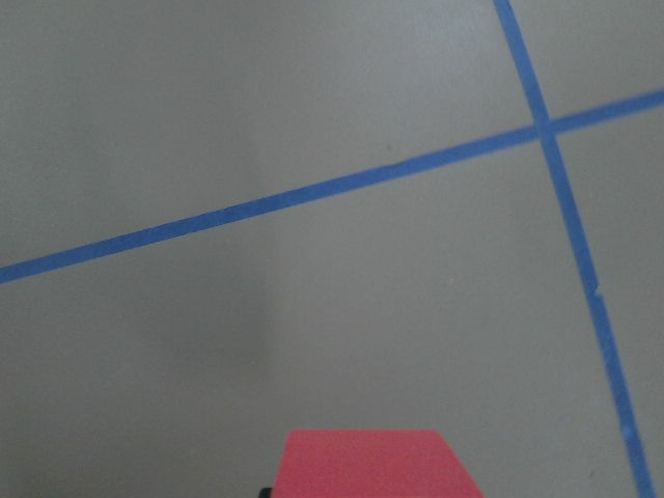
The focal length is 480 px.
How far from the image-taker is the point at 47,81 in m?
0.321

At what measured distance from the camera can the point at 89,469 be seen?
295 millimetres

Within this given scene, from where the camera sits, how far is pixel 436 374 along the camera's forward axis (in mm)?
296

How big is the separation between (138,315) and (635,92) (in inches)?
13.77

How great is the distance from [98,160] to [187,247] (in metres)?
0.083

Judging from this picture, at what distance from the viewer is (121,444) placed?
29.6 cm

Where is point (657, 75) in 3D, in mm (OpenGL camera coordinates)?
(212, 115, -312)

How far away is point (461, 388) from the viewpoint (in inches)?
11.58

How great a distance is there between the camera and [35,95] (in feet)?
1.049

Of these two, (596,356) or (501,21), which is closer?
(596,356)

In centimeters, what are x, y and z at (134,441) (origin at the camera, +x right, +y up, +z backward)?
(-12.2, -11.7, -29.6)

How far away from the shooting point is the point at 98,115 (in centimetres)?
31.8

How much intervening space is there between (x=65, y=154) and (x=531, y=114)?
1.000ft

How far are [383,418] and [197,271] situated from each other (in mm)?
147

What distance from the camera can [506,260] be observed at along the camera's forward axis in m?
0.301

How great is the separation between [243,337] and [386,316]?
0.296ft

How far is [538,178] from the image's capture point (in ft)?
1.006

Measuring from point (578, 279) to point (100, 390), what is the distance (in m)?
0.306

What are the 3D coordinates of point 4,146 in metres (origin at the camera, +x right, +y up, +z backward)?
(-0.216, 0.069, -0.317)
